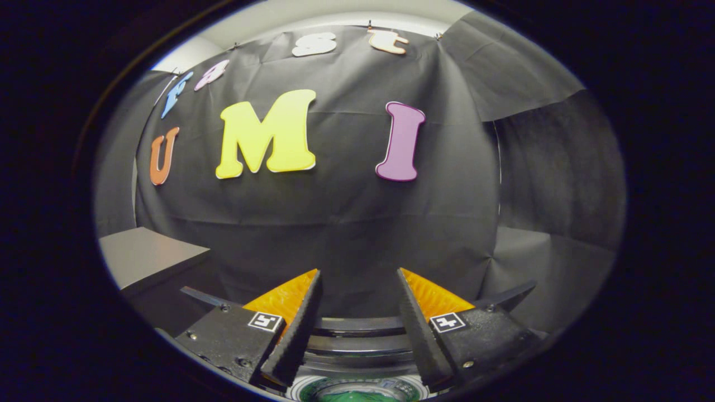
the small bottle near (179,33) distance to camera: Not in frame.
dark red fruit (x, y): Not in this picture.
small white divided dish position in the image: No small white divided dish in view.
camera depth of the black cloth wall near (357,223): 543 mm.
